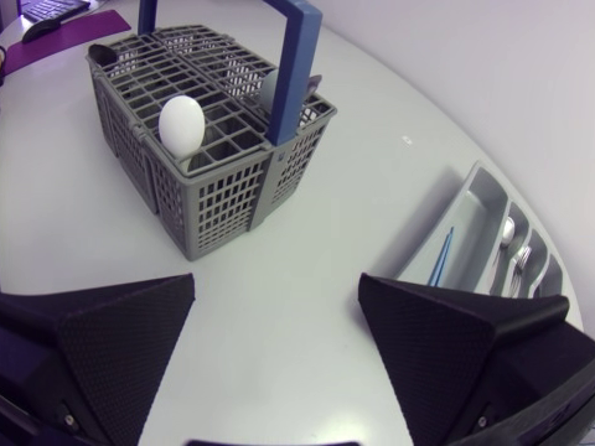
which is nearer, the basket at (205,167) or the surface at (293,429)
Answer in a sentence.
The basket at (205,167) sits closer.
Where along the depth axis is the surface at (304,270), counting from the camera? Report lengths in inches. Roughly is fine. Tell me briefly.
Looks like 11 inches.
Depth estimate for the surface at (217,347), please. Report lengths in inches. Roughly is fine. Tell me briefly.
8 inches or so.
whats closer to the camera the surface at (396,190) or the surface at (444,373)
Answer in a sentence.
The surface at (444,373) sits closer.
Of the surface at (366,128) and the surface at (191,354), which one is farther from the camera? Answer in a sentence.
The surface at (366,128) is the more distant one.
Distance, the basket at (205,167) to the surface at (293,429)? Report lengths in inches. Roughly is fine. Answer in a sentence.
I'd say 8 inches.
